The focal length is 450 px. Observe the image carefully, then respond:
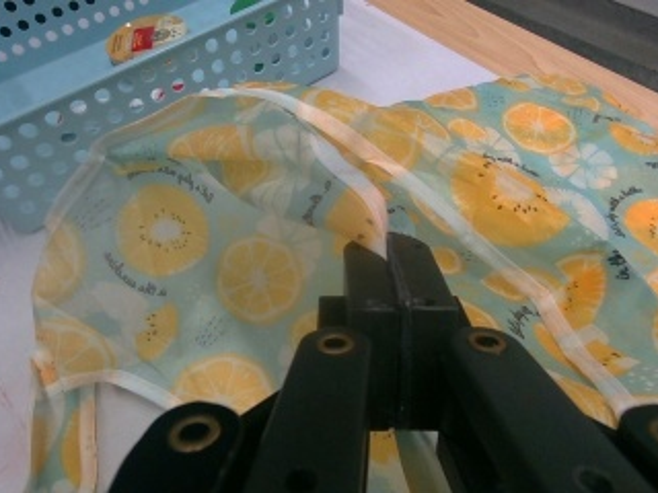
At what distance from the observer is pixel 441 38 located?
420 mm

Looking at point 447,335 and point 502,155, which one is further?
point 502,155

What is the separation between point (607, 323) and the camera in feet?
0.709

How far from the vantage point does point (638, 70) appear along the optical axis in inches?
50.11

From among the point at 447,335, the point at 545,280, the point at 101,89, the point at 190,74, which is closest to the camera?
the point at 447,335

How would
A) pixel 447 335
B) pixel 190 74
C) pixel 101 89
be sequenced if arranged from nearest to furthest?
pixel 447 335
pixel 101 89
pixel 190 74

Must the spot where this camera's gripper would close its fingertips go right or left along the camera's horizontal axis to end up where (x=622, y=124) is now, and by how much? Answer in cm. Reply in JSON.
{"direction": "right", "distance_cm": 19.5}

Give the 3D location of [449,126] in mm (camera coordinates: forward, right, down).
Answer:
(315, 86, -86)

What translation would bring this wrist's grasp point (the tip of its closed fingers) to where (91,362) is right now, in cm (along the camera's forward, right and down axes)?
(11.7, -13.3, 5.1)

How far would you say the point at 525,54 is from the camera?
39.6 cm

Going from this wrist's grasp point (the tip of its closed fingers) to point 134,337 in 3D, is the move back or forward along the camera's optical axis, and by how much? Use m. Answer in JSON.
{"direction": "forward", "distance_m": 0.118}

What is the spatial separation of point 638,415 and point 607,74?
0.409m

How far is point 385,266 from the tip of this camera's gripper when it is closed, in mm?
10

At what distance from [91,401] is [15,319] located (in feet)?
0.266

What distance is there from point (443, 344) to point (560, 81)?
13.51 inches

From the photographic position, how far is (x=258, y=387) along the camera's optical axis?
0.219 m

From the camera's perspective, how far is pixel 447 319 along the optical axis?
3.14 inches

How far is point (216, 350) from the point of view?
0.756ft

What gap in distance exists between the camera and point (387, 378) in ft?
0.271

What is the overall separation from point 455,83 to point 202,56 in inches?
7.72

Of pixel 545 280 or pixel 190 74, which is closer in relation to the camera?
pixel 545 280

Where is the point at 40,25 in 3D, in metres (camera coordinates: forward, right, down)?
(0.397, -0.254, -0.195)

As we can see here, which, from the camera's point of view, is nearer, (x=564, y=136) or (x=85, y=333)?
(x=85, y=333)

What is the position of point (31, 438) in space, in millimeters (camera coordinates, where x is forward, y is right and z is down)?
(218, -144, 93)

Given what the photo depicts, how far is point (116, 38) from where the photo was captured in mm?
383

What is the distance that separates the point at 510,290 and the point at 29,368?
0.258 metres

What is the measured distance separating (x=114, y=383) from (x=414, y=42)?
35.2cm
